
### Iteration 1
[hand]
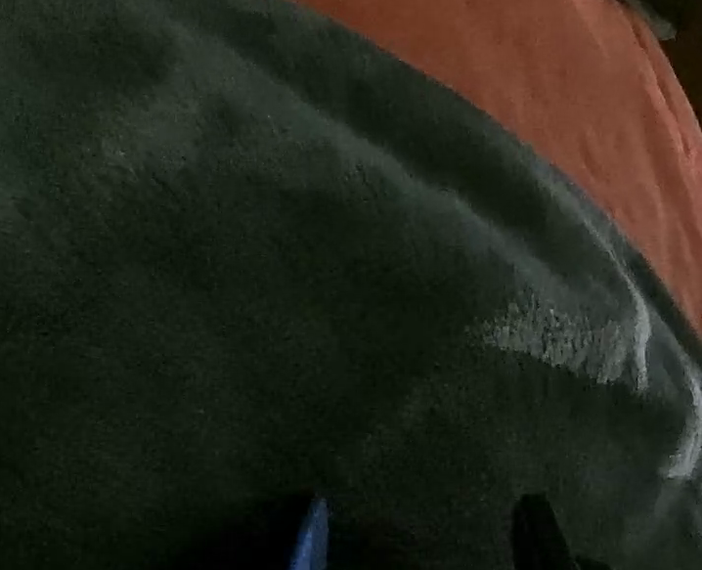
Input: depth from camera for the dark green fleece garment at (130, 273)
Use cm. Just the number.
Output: 11.6

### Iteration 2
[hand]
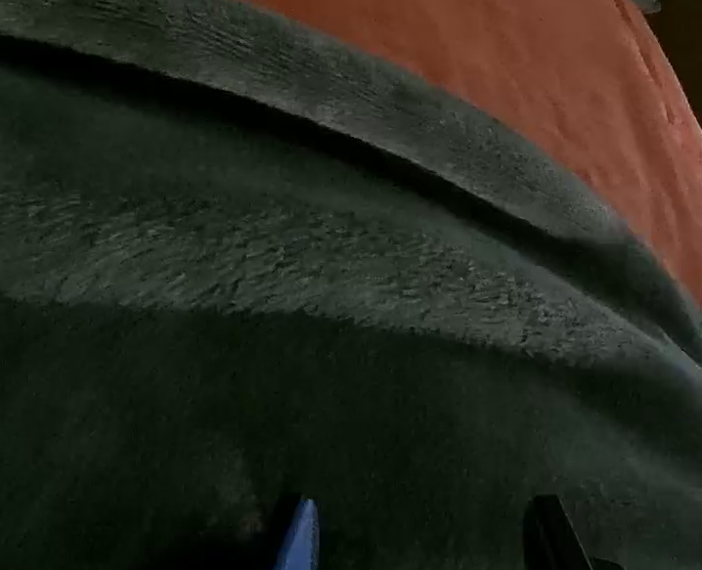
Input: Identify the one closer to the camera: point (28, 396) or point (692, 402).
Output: point (28, 396)
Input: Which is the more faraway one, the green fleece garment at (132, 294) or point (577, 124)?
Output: point (577, 124)
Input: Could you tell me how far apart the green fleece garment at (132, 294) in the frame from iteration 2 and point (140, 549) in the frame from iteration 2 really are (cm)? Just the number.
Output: 5.1
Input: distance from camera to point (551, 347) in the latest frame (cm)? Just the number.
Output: 18.4
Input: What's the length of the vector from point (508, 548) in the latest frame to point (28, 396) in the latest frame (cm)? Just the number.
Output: 12.2
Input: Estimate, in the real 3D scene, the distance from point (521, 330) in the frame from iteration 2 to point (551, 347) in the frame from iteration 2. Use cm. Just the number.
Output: 1.5
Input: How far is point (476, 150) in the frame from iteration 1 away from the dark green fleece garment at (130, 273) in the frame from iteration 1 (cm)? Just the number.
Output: 11.5
